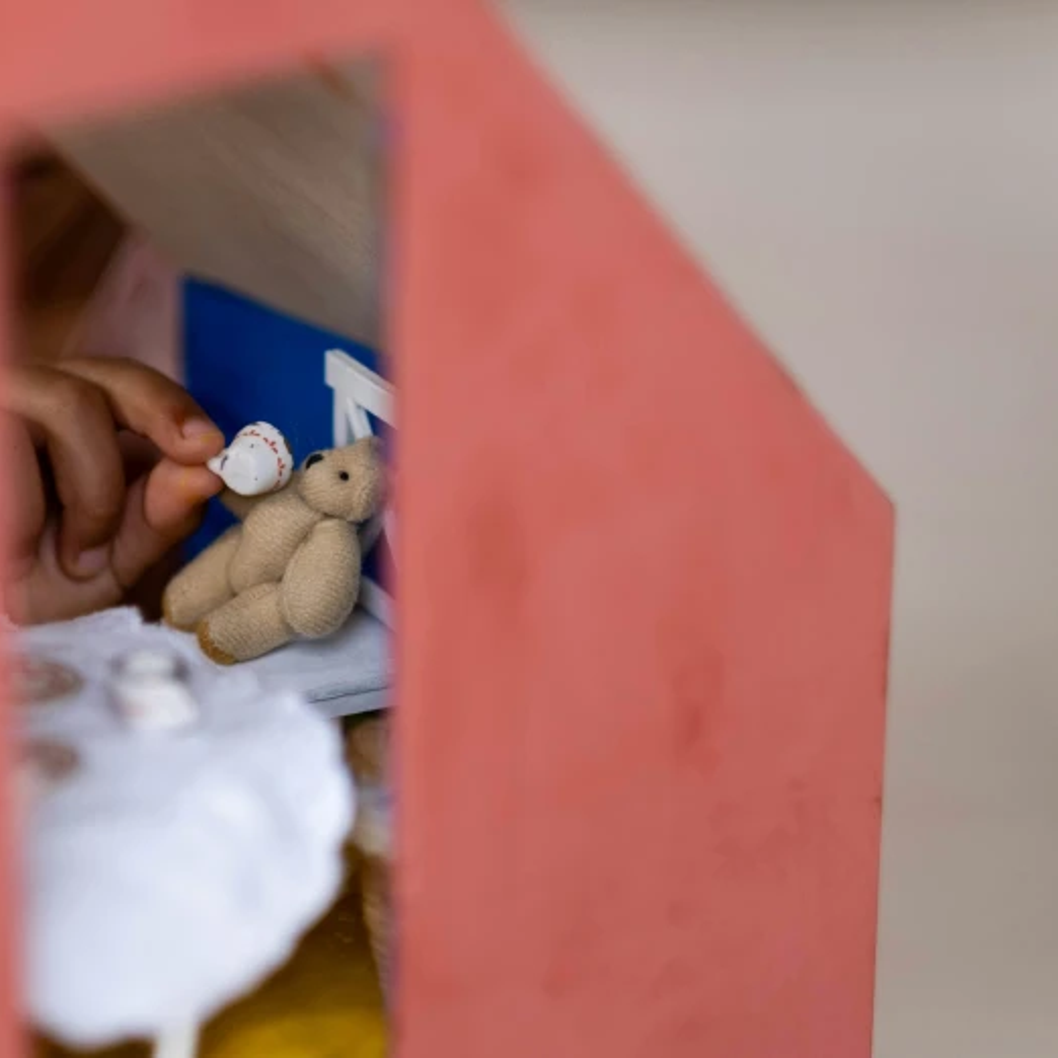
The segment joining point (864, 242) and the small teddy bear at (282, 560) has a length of 23.0 cm.
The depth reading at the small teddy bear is 57.7 cm.
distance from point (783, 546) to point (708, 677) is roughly 2.7 cm
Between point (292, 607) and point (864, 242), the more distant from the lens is point (864, 242).
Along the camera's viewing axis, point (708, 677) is 51.2 cm out.
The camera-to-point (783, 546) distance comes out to 51.1 cm.
